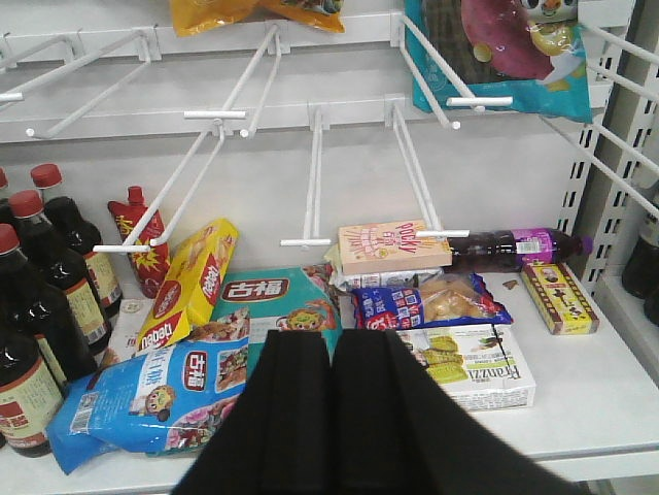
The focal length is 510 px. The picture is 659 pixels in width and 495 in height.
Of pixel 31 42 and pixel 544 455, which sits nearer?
pixel 544 455

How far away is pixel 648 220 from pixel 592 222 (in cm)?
7.5

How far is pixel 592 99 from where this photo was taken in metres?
0.655

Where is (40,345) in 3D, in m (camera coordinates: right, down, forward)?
(-0.309, 0.122, 0.548)

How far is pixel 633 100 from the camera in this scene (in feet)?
2.227

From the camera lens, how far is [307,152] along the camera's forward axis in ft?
2.304

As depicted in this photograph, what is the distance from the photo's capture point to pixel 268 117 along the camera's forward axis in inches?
25.18

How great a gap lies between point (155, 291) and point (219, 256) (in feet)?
0.442

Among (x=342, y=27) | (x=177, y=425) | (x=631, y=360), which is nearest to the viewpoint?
(x=177, y=425)

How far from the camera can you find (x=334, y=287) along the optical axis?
730 mm

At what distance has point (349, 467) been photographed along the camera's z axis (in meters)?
0.076

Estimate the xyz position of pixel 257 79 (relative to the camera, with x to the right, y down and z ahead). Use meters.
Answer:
(-0.089, -0.189, 0.633)

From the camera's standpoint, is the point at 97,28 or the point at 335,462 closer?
the point at 335,462

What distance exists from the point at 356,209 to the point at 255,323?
0.233 meters

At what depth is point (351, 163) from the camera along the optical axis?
0.714m

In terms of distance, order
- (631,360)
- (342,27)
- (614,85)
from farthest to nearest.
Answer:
(614,85) > (631,360) > (342,27)

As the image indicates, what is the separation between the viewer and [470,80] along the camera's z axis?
0.541 m

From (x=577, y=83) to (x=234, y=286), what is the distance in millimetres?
470

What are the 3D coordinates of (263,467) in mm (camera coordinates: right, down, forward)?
(-9, 34, 73)

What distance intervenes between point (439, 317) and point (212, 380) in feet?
0.947

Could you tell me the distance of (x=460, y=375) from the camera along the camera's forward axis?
0.578 m

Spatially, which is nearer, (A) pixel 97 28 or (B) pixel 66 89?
(A) pixel 97 28

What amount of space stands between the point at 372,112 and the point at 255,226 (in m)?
0.252
